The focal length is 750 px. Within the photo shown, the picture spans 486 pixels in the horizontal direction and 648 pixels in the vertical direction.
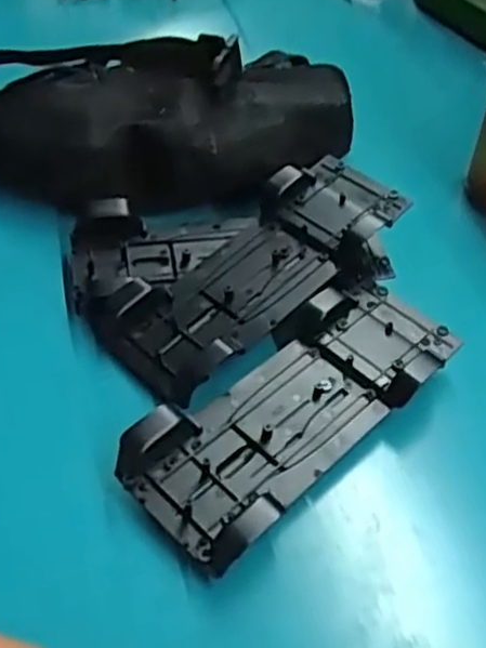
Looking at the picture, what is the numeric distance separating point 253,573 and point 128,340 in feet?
0.494

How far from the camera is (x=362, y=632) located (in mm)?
328

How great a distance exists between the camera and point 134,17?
2.705 ft

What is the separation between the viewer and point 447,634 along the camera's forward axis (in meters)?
0.330

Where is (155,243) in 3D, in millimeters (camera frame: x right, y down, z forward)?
(-56, -51, 484)

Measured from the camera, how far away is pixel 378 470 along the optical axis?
0.396 metres

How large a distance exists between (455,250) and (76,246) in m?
0.278

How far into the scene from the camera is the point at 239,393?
399 mm

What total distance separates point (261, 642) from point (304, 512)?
0.238 ft

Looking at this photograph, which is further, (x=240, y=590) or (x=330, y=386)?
(x=330, y=386)

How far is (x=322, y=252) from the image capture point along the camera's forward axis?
45.7 centimetres

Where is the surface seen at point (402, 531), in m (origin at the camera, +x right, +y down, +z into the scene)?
(0.078, 0.101, 0.366)

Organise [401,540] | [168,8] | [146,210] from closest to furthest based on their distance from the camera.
[401,540] < [146,210] < [168,8]

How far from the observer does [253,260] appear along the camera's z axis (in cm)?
45.8

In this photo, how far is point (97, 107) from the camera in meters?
0.522

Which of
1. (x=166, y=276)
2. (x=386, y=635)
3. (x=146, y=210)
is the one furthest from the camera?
(x=146, y=210)

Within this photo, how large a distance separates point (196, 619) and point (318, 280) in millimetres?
200

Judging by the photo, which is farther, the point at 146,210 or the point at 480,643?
the point at 146,210

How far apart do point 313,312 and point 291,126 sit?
0.156 m

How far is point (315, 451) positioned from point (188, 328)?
10.6 cm

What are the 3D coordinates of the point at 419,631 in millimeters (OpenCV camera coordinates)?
(77, 134, 329)

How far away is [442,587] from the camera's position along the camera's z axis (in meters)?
0.347

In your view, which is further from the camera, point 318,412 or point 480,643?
point 318,412
